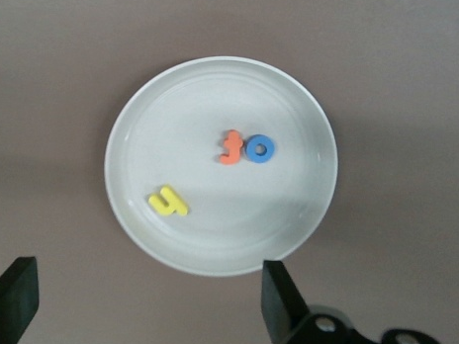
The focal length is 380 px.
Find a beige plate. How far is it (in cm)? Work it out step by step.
Location: (186, 103)
Opposite edges: (104, 166), (337, 166)
Size in the image = 337 − 104 = 233 px
Real size ≈ 19.9 cm
Depth = focal length × real size / size in the image = 380 × 19.9 / 233 = 32.5 cm
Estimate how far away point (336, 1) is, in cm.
31.6
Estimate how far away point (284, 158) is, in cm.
34.4
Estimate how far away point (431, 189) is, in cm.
35.0
